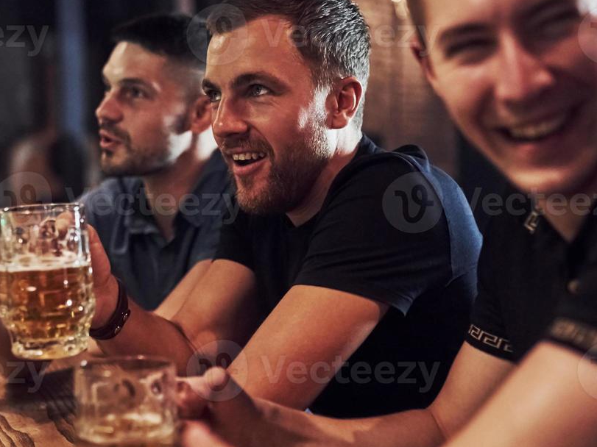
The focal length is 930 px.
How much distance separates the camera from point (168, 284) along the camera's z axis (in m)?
2.54

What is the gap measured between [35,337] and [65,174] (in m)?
4.35

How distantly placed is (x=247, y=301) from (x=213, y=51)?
510 mm

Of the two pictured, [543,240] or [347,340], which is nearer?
[543,240]

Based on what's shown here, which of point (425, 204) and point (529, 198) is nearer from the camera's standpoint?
point (529, 198)

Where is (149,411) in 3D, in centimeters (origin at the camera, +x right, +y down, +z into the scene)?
(-15, 19, 93)

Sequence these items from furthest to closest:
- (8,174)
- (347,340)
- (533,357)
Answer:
(8,174) > (347,340) > (533,357)

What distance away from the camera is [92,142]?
5.54 metres

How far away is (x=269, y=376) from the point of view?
4.53ft

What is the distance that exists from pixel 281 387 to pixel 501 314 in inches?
14.8

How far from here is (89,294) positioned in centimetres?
122

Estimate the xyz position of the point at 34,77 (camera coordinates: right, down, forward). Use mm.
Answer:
(-1570, -871, 5472)

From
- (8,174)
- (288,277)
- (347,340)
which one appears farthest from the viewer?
(8,174)

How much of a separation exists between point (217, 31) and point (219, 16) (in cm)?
3

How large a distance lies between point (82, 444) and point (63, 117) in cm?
466

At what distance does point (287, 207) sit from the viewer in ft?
5.77

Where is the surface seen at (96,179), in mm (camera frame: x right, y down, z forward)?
(-1227, -266, 5595)

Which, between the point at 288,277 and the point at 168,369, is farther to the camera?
the point at 288,277

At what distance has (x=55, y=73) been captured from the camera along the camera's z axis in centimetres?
537

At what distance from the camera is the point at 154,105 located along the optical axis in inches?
102

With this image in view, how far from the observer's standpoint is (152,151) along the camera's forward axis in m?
2.56

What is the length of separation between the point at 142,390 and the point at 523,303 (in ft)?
1.49

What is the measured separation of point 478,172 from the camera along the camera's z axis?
333 cm
